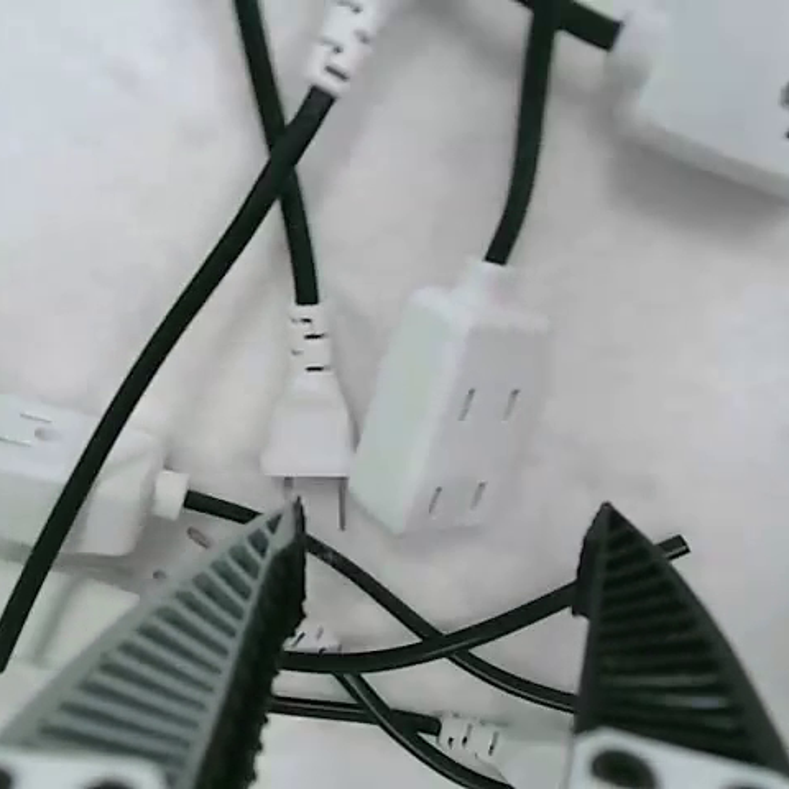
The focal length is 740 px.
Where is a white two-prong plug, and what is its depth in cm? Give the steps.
Pixel: (308, 452)
Edge pixels: (274, 407), (351, 419)
Size in pixels = √((351 - 274)² + (419 - 407)²) = 78 px
Actual size ≈ 1.7 cm
Depth = focal length · actual size / size in pixels = 740 · 1.7 / 78 = 16.1 cm
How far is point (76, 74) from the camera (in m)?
0.14
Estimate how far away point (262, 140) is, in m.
0.14
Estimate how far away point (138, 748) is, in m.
0.08
